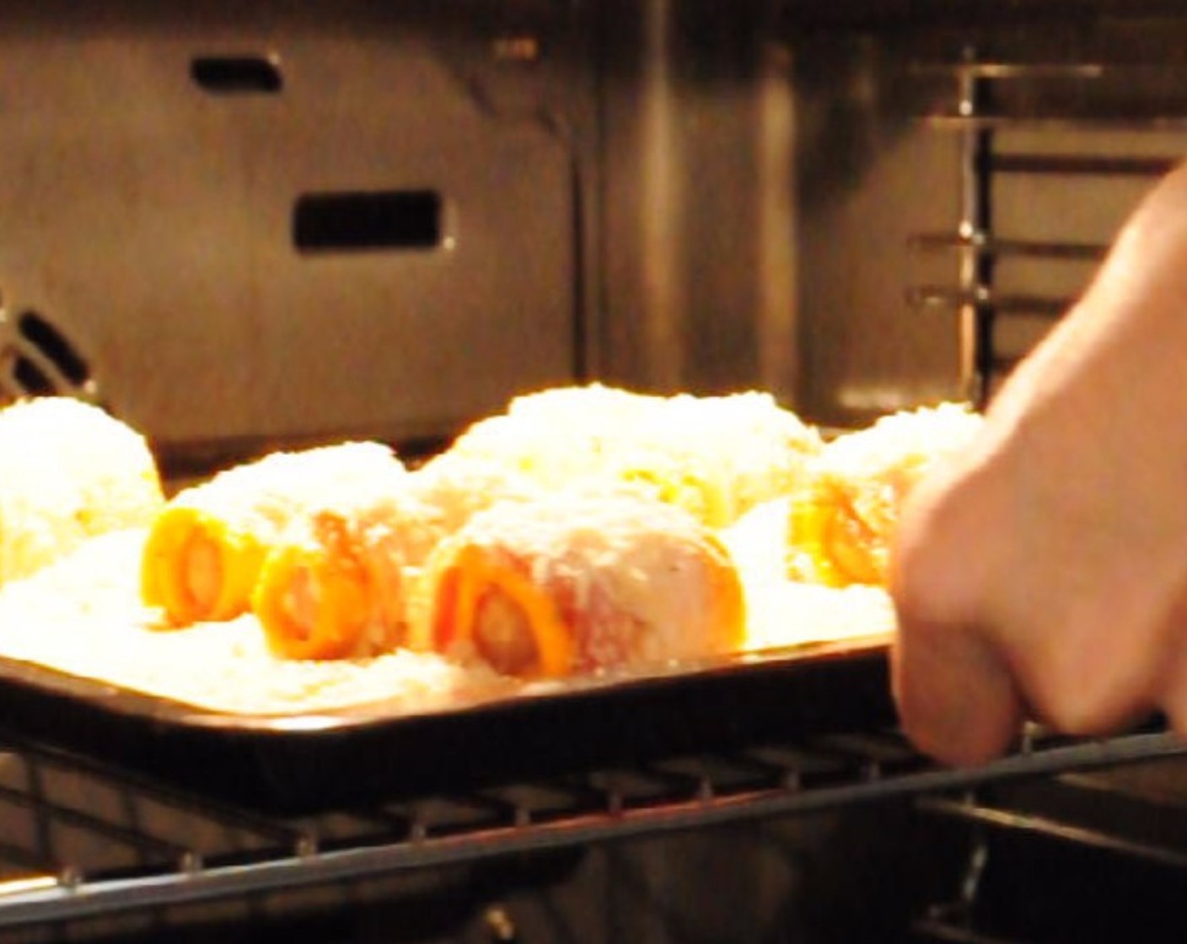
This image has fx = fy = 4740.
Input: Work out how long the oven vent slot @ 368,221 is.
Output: 0.05 meters
